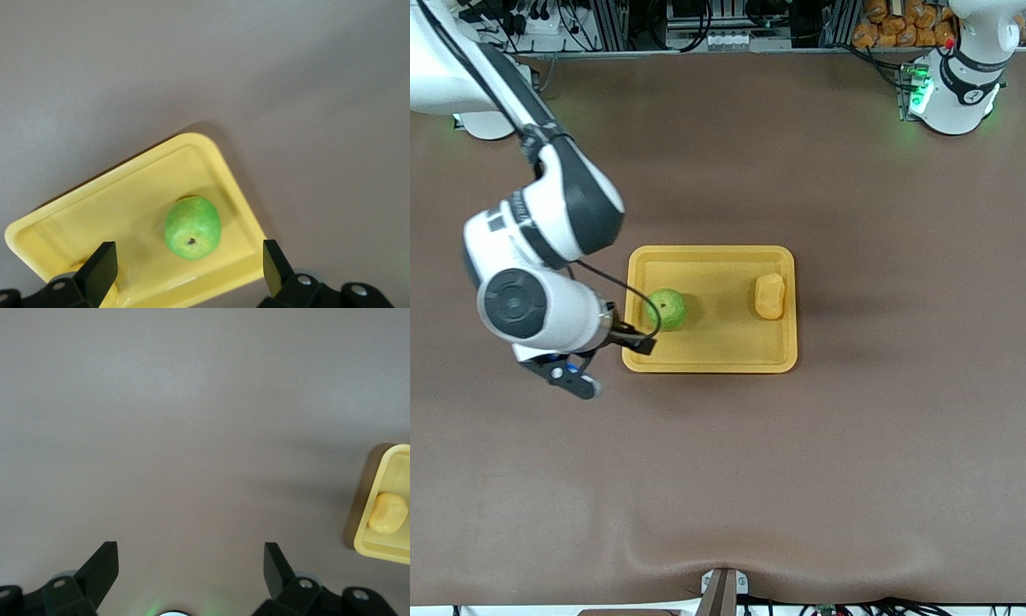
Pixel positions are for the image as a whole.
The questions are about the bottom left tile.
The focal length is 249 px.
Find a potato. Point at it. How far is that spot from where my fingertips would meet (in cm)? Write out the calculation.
Where the fingertips would meet: at (191, 558), depth ≈ 16.4 cm
Potato: at (388, 512), depth ≈ 52.0 cm
Ahead = object depth − fingertip depth = 52.0 − 16.4 = 35.6 cm
Right of the fingertips ≈ 39.4 cm
Down from the fingertips ≈ 3.8 cm
Total distance = √(ahead² + right² + down²) = √(35.6² + 39.4² + 3.8²) = 53.2 cm
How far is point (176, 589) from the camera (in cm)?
66.2
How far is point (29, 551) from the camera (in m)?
0.69
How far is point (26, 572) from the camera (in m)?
0.71
